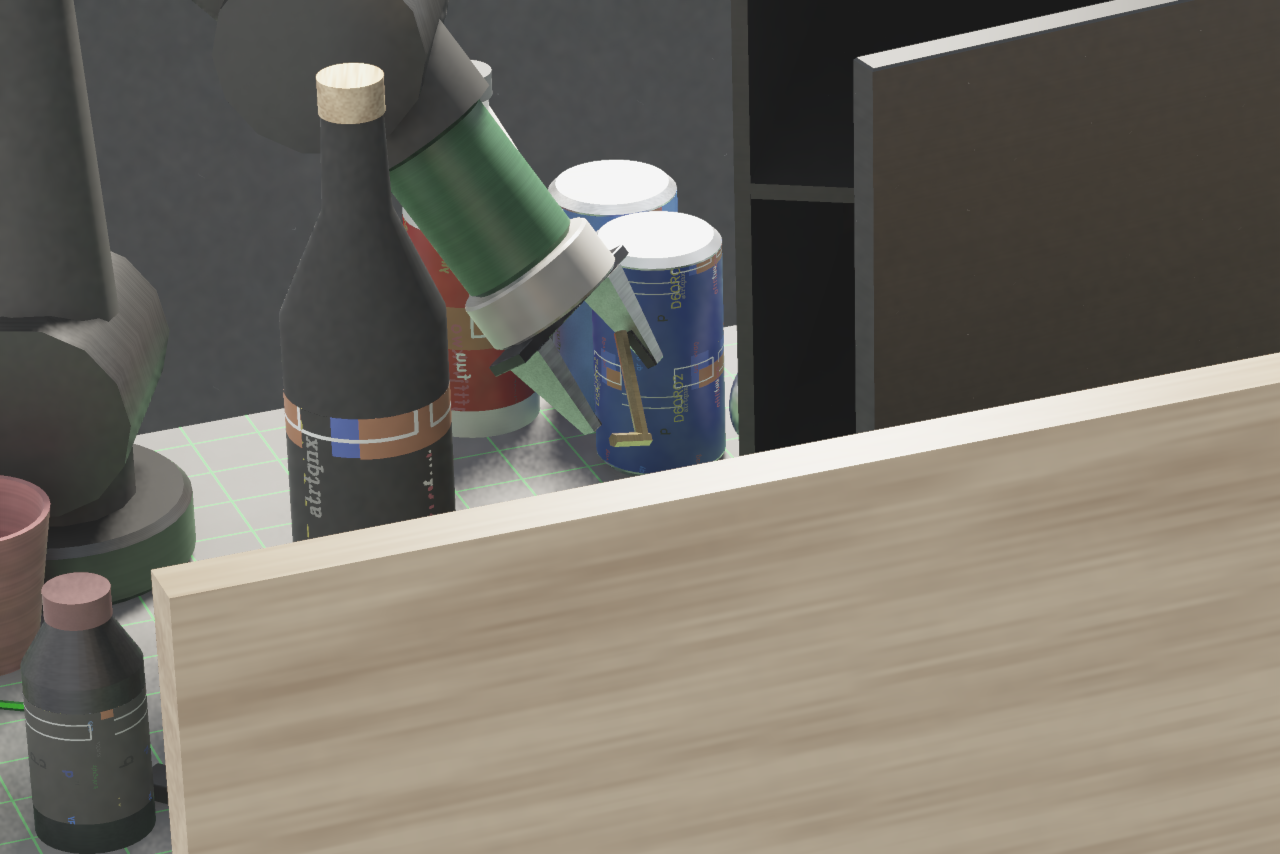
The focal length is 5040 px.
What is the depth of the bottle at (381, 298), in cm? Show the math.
Actual span ≈ 7.1 cm
Opposite edges: (282, 304), (440, 295)
Span in the image = √((440 − 282)² + (304 − 295)²) = 158 px
Depth = focal length × actual span / span in the image = 5040 × 7.1 / 158 = 226.5 cm
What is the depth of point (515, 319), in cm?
237.4
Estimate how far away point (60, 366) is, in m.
2.377
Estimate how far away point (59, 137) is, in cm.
235.7
